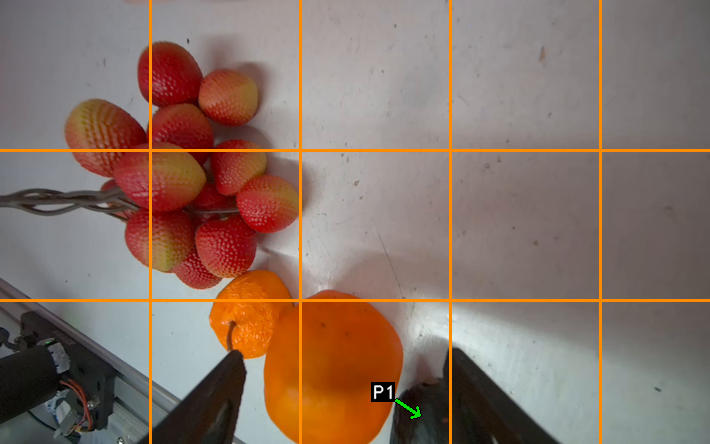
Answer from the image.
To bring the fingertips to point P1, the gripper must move 1.6 in to the right, 2.0 in down and 0.3 in forward.
